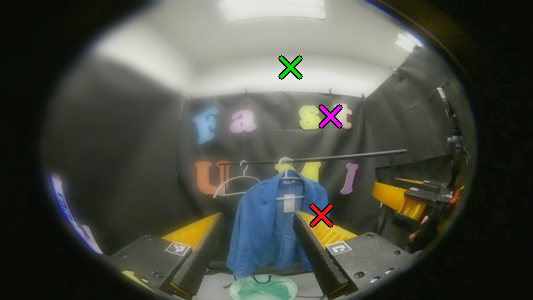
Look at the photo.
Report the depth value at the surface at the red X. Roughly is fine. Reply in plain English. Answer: 48 cm or so.
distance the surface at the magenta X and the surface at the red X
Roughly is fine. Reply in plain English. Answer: About 87 cm.
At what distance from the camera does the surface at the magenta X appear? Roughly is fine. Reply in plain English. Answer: 103 cm from the camera.
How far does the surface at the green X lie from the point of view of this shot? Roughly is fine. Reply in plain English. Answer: I'd say 166 cm.
